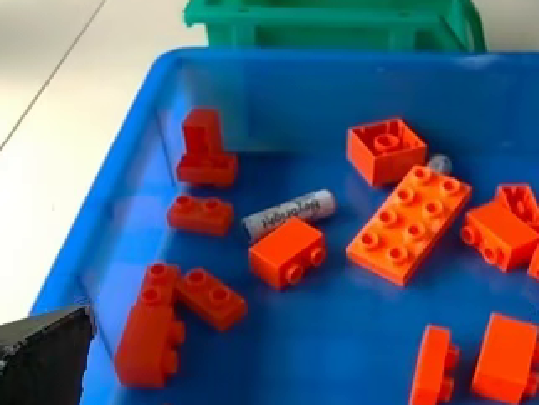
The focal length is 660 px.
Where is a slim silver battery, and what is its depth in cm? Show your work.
Position in the image: (318, 205)
Opposite edges: (245, 230), (336, 199)
Span in pixels = √((336 − 245)² + (230 − 199)²) = 96 px
Physical span ≈ 4.6 cm
Distance = focal length × physical span ÷ span in pixels = 660 × 4.6 ÷ 96 = 31.6 cm
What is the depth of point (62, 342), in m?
0.09
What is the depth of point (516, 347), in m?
0.24
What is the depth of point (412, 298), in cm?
28.1
